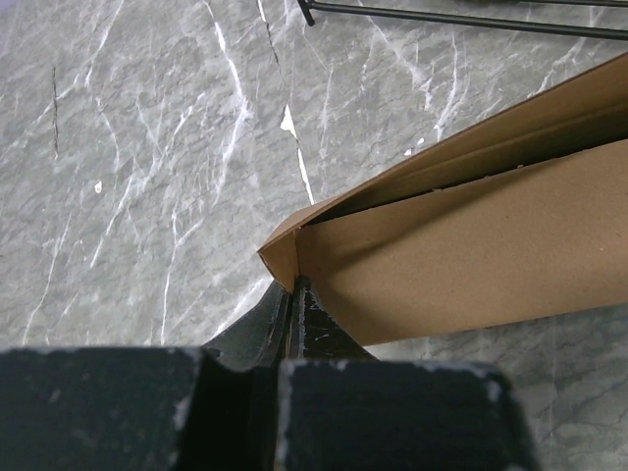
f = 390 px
point-to-point distance the spot at (377, 292)–the spot at (297, 340) (metres): 0.072
farthest of the spot at (297, 340) and the spot at (474, 104): spot at (474, 104)
camera proximity the spot at (25, 340) vs the spot at (377, 292): spot at (377, 292)
the spot at (418, 352) range from camera (metres): 0.218
3D distance between the spot at (25, 340) and the spot at (474, 104) (metres): 0.389
